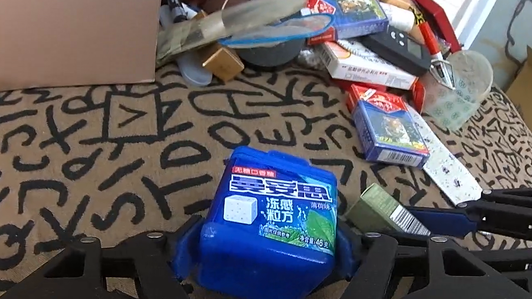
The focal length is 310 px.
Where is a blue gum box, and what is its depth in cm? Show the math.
Pixel: (272, 222)
Edges: (208, 210), (335, 246)
Apparent size = √((335 - 208)² + (246 - 210)²) = 132 px
Actual size ≈ 5.1 cm
Depth = focal length · actual size / apparent size = 310 · 5.1 / 132 = 12.0 cm
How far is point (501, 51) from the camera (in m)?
0.792
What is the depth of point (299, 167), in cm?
13.8
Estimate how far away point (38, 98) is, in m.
0.190
